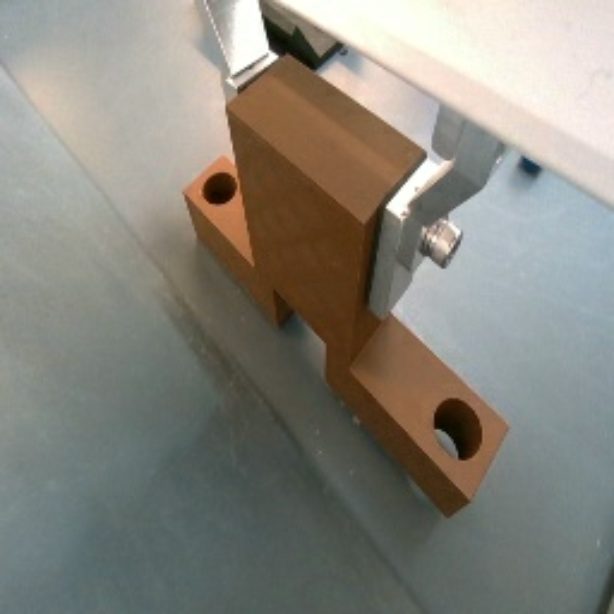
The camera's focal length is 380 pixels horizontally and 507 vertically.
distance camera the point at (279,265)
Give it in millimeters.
It's 166 mm away.
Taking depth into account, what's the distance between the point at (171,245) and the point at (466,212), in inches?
That's roughly 7.4 in.
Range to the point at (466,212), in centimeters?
Its depth is about 24.2 cm.
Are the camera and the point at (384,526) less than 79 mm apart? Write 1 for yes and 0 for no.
0
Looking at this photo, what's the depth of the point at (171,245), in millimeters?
It's 232 mm away.
